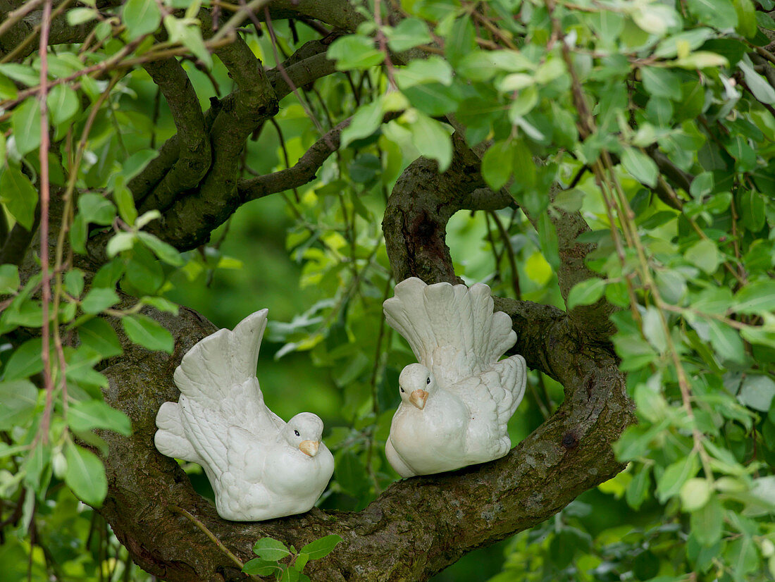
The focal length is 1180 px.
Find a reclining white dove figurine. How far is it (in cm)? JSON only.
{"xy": [242, 430], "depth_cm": 104.0}
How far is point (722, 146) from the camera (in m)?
0.942
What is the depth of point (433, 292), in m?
1.076
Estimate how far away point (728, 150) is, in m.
0.911
